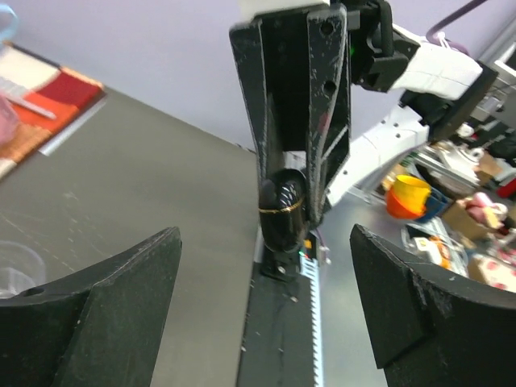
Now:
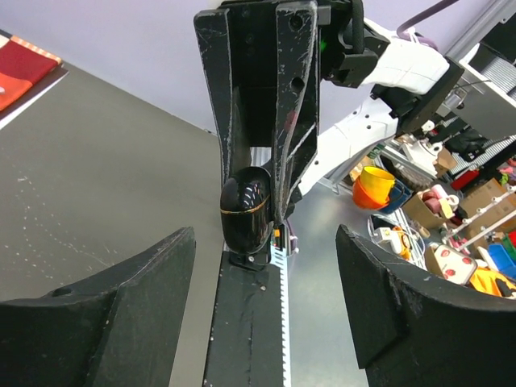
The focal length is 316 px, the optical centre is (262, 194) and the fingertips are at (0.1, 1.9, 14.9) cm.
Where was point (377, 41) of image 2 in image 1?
[407, 44]
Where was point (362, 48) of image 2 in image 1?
[391, 51]
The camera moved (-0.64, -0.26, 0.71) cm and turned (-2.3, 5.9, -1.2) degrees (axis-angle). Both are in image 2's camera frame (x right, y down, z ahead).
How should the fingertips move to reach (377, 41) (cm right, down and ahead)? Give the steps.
In image 1: (407, 44)
Lens distortion: small
Corrected for the turn = (407, 44) rotated by (2.3, -5.9, 1.2) degrees = (375, 37)
Parallax in y = 37 − 41 = -4 px, too small to triangulate
Estimated depth ≈ 31.2 cm
Right of the camera ≈ 11.6 cm
Down from the camera ≈ -15.2 cm
From the fingertips = (right, down, depth) − fingertips = (11.6, -15.2, 31.2) − (0.1, 1.9, 14.9) = (11.5, -17.1, 16.3) cm
Would closing now pinch that exact spot? no
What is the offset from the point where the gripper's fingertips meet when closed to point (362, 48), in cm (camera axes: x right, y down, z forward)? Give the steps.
In image 1: (391, 51)
Lens distortion: small
Corrected for the turn = (391, 51) rotated by (2.3, -5.9, 1.2) degrees = (359, 43)
Parallax in y = 43 − 48 = -5 px, too small to triangulate
Estimated depth ≈ 29.2 cm
Right of the camera ≈ 9.4 cm
Down from the camera ≈ -13.6 cm
From the fingertips = (right, down, depth) − fingertips = (9.4, -13.6, 29.2) − (0.1, 1.9, 14.9) = (9.3, -15.5, 14.3) cm
Would closing now pinch that exact spot? no
